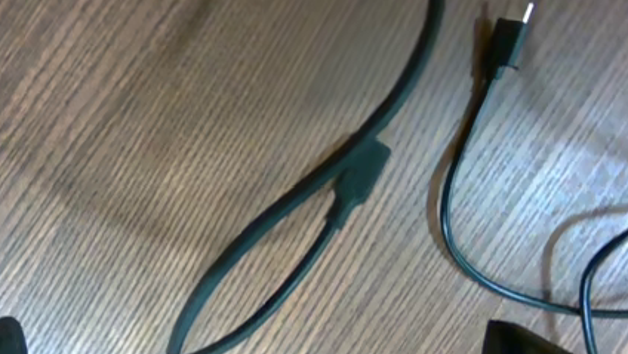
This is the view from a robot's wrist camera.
Prompt: Find the distance between the surface at (474, 179) and the surface at (563, 138). Tell me briefly.
Response: Just about 4.1 centimeters.

Prompt: How long would a straight line from the surface at (193, 197) to the surface at (98, 301) be? Tell me briefly.
Response: Roughly 4.8 centimeters.

Prompt: How far from the camera would you say the surface at (98, 301) is? Tell me briefly.
Response: Maybe 15.7 centimeters.

